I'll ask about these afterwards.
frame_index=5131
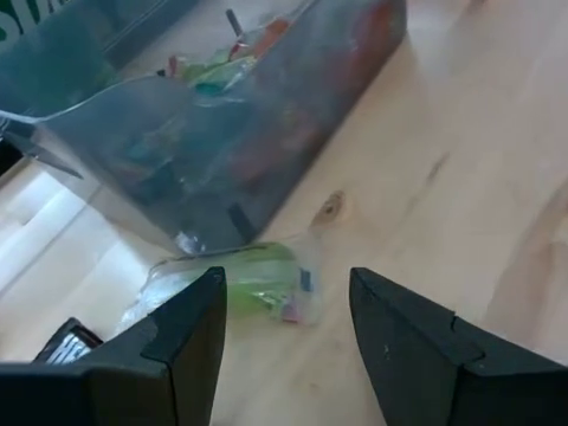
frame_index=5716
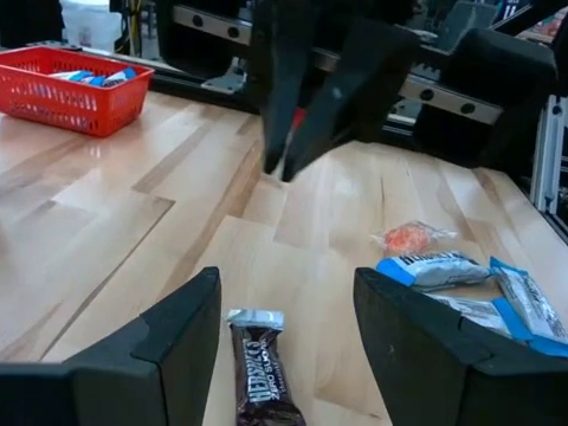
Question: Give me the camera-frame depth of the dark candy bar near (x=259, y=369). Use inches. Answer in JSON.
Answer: {"result_in": 7}

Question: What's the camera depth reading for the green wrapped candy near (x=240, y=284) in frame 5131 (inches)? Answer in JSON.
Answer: {"result_in": 5}

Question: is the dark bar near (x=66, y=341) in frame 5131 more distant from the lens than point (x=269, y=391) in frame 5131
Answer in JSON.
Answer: {"result": true}

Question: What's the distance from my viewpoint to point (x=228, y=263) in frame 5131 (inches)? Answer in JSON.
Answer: {"result_in": 6}

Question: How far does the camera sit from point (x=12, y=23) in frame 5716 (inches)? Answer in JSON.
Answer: {"result_in": 135}

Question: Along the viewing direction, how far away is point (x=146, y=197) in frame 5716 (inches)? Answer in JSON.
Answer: {"result_in": 12}

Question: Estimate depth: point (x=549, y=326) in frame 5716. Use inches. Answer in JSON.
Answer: {"result_in": 10}

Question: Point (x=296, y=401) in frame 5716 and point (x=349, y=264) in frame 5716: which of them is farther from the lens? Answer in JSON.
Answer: {"result": "point (x=349, y=264) in frame 5716"}

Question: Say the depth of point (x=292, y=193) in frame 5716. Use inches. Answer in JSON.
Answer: {"result_in": 15}

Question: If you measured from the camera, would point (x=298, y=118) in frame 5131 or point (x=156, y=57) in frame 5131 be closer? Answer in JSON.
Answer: {"result": "point (x=298, y=118) in frame 5131"}

